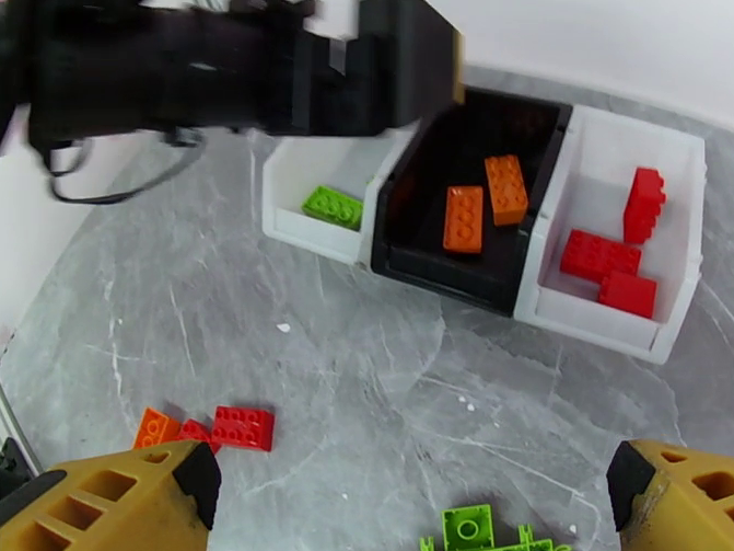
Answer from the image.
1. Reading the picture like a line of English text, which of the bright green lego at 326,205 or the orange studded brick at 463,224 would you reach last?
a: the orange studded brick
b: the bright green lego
a: the orange studded brick
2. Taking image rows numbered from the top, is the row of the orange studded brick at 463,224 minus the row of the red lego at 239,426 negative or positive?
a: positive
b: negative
b: negative
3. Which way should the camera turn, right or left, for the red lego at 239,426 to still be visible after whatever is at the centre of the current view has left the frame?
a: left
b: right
a: left
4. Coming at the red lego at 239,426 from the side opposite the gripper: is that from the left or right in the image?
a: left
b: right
a: left
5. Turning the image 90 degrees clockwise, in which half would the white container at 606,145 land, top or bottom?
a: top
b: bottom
b: bottom
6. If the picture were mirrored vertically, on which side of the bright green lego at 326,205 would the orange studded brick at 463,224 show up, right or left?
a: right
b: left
a: right
